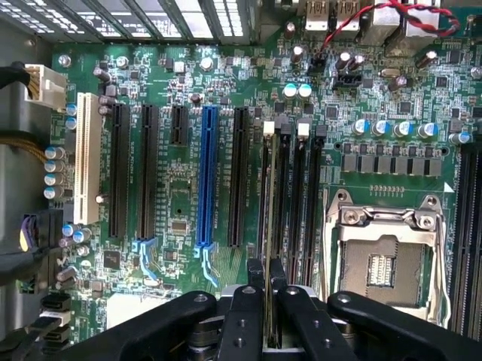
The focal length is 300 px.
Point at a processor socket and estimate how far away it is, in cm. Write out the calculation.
Pixel: (374, 263)
Edges: (323, 254), (444, 261)
Size in pixels = sqrt((444 - 323)**2 + (261 - 254)**2) = 121 px
Physical size ~ 7.5 cm
Distance = focal length * physical size / size in pixels = 300 * 7.5 / 121 = 18.6 cm
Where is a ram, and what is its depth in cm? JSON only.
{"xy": [267, 204], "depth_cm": 19.2}
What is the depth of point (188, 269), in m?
0.203
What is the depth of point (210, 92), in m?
0.197
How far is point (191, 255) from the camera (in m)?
0.202
